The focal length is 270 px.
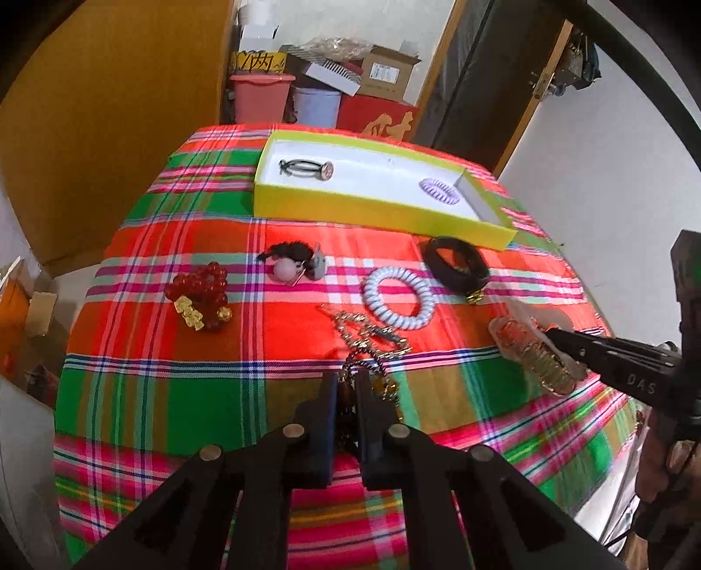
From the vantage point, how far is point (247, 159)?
29.1 centimetres

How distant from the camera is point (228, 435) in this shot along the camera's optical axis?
0.362 feet

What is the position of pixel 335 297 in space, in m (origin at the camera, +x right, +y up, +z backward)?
(-0.010, -0.008, -0.185)

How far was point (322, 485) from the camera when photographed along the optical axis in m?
0.059

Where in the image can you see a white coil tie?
(397, 302)

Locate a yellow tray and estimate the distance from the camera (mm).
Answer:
(376,205), 229 mm

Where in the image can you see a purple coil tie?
(437, 188)

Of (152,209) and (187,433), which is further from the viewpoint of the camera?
(152,209)

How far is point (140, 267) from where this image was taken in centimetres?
15.8

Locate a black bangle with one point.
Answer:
(456,260)

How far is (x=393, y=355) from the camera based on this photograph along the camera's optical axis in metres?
0.165

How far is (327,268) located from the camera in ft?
0.653

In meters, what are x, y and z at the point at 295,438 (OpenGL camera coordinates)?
(-0.016, -0.045, -0.070)

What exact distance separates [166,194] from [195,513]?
0.277m

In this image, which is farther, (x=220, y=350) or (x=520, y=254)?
(x=520, y=254)

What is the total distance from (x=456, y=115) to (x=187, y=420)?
2130mm

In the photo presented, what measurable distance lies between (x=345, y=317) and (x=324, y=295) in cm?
2.2

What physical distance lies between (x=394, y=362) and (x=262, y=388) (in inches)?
3.18

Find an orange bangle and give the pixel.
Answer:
(533,351)

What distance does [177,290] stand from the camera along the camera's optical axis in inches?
5.33

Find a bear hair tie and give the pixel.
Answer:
(298, 263)

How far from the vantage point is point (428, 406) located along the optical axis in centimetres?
14.7

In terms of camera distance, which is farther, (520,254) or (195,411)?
(520,254)
